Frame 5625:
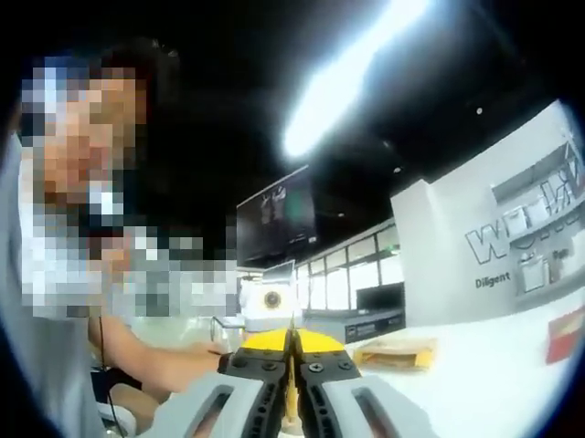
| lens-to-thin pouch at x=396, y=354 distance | 1.2 feet |
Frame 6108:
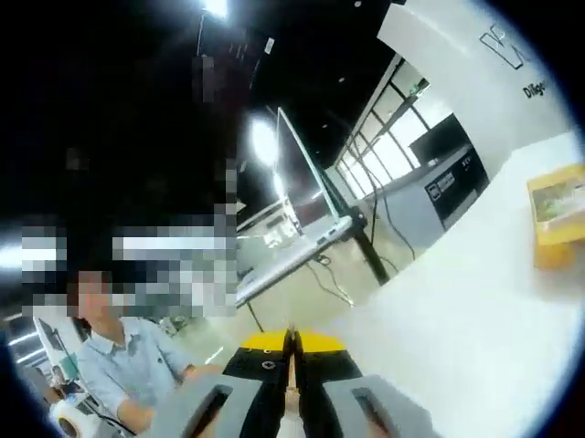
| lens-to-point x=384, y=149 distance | 12.0 feet |
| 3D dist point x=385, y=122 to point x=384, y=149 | 2.3 feet |
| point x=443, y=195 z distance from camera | 4.8 feet |
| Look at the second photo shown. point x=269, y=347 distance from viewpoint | 0.3 feet |
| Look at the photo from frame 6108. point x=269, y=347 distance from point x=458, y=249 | 1.1 feet |
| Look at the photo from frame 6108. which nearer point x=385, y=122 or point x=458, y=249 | point x=458, y=249 |
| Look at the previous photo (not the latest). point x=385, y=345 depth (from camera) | 1.5 feet |
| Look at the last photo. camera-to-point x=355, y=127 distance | 12.6 feet |
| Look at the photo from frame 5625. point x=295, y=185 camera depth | 2.7 feet |
